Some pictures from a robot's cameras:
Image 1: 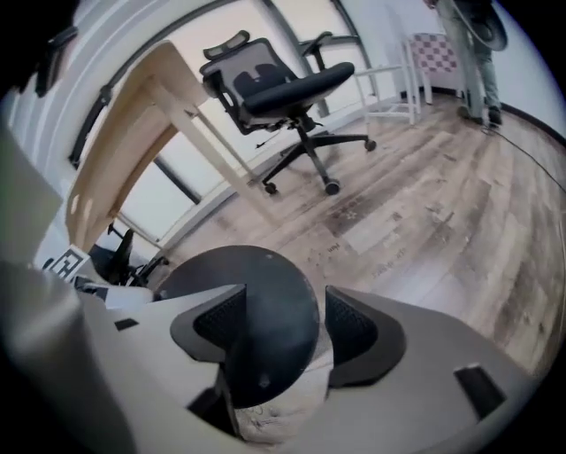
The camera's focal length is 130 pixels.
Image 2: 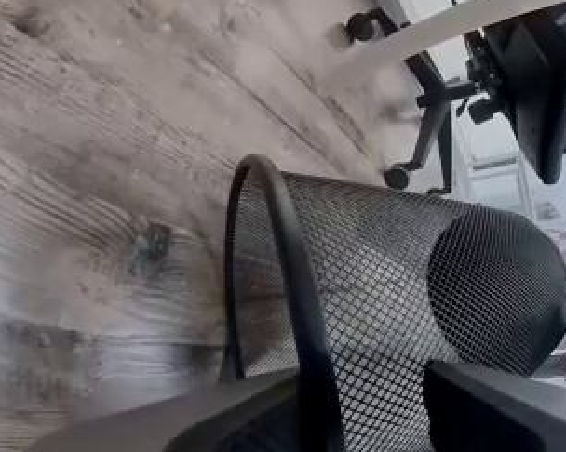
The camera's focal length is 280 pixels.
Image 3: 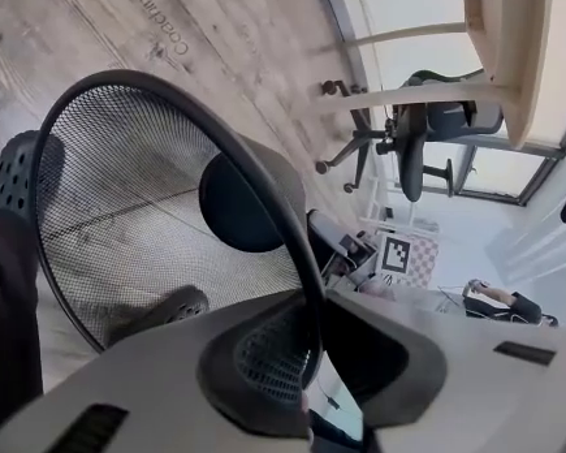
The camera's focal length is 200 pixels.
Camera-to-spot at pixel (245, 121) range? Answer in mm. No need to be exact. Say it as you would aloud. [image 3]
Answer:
Five hundred thirty-four millimetres.
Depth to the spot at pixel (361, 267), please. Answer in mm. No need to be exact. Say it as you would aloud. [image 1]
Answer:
Three hundred twenty-seven millimetres.
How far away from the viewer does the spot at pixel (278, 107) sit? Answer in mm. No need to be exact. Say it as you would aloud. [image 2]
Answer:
Three hundred eighty-six millimetres.
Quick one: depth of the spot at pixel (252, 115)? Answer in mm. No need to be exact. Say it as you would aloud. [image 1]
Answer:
Three hundred sixty-four millimetres.
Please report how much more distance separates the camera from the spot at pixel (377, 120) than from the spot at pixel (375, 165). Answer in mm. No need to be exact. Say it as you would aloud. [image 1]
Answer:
Two hundred fifty-six millimetres.
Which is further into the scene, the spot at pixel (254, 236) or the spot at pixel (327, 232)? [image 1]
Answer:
The spot at pixel (254, 236).
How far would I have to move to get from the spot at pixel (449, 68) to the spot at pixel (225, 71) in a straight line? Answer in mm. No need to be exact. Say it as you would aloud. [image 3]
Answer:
One thousand four hundred forty-two millimetres.
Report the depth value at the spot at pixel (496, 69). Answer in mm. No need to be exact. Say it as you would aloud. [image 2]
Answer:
Five hundred forty-two millimetres.
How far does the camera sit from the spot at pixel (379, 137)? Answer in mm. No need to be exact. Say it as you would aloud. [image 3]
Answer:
Eight hundred eighty-one millimetres.
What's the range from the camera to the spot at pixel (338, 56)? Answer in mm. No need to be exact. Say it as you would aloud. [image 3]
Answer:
Seven hundred eighty-three millimetres.
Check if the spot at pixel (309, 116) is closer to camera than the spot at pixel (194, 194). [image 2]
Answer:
No.
